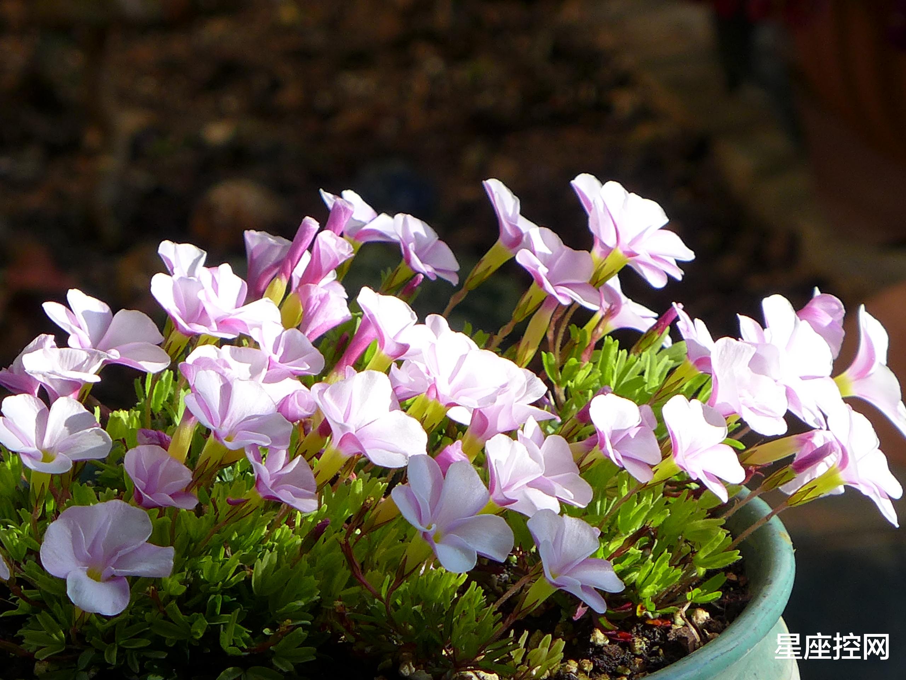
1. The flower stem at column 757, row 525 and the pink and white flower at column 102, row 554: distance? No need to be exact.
~7 inches
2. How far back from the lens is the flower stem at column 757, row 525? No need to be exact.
~18 inches
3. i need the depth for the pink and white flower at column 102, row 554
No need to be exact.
~16 inches
